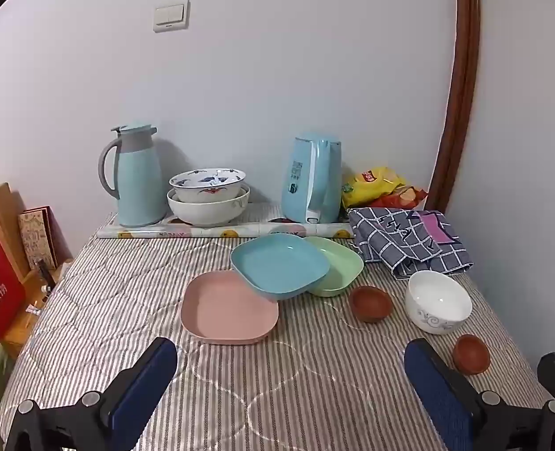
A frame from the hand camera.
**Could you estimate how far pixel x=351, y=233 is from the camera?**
It's 23.6 inches away.

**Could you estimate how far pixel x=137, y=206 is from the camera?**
It's 23.1 inches away.

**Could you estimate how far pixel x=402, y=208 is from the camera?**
It's 24.0 inches away.

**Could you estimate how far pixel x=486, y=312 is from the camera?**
It's 16.2 inches away.

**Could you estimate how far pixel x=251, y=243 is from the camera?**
It's 18.6 inches away.

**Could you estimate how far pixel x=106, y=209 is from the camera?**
It's 28.2 inches away.

